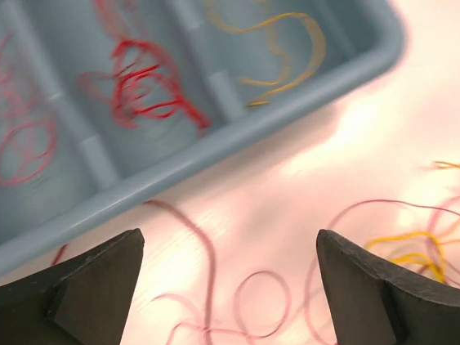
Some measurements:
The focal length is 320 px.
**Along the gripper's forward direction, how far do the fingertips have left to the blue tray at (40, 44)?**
About 182 mm.

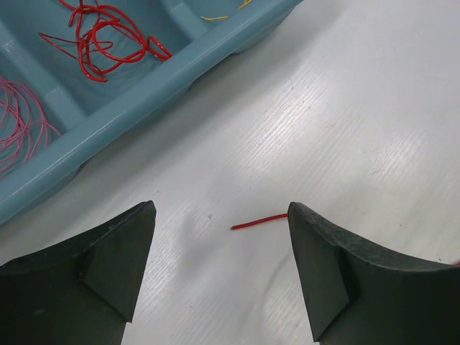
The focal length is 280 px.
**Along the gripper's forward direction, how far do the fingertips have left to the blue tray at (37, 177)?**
About 21 mm.

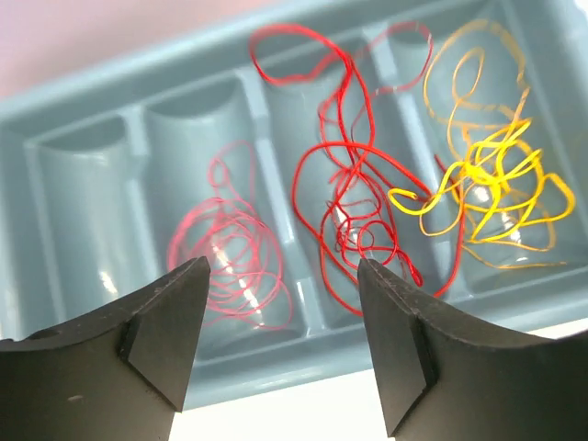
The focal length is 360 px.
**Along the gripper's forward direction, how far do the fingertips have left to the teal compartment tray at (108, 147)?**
About 228 mm.

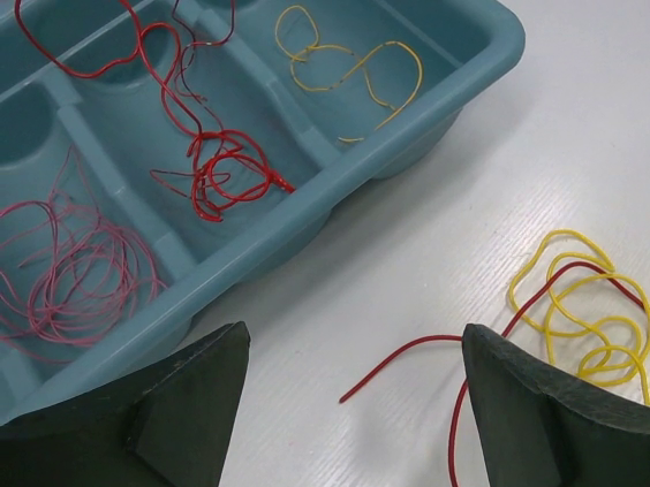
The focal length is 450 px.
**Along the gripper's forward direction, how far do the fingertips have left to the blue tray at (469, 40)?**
About 227 mm.

